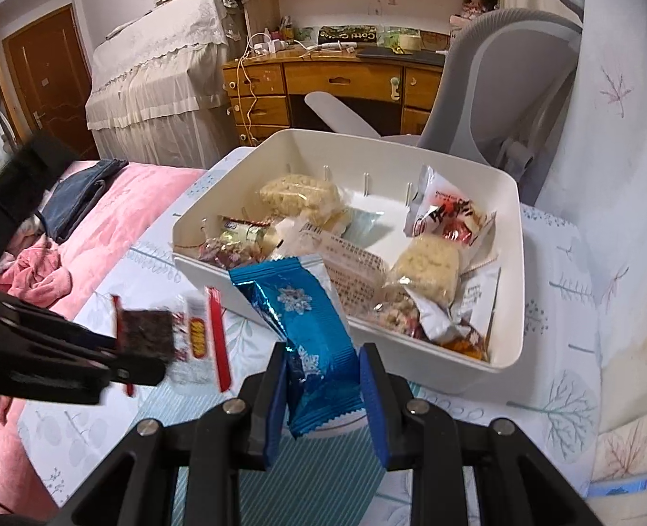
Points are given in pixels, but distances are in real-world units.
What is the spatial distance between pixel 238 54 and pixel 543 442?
5.697ft

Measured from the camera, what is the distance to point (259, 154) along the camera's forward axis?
0.35 meters

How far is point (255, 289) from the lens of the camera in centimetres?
12.8

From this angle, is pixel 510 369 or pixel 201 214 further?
pixel 201 214

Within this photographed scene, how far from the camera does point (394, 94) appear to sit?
0.92 metres

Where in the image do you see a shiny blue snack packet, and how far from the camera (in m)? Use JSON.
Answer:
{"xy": [304, 323], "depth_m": 0.117}

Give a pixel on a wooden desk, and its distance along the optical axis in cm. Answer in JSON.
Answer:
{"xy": [333, 85], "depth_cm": 99.3}

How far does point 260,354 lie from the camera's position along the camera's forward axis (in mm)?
264

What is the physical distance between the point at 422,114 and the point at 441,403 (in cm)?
101.8

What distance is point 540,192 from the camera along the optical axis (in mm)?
410

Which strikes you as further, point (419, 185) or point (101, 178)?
point (101, 178)

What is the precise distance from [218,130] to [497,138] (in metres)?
1.33

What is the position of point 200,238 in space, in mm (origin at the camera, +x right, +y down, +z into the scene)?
(-131, -26, 293)

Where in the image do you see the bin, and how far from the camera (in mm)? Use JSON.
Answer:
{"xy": [504, 342], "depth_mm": 180}

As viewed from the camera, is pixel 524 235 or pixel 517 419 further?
pixel 524 235

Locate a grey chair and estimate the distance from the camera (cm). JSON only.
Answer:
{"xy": [504, 85], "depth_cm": 34.8}

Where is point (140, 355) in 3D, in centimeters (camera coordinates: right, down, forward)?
(-11.4, 5.7, 14.9)

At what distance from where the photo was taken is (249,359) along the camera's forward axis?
0.26 metres

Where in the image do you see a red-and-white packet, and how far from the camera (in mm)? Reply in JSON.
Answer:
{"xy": [454, 221], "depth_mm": 292}

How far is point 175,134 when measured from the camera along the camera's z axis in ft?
4.53

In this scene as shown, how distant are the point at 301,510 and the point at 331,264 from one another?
21.3 cm

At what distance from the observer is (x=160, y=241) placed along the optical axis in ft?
1.27
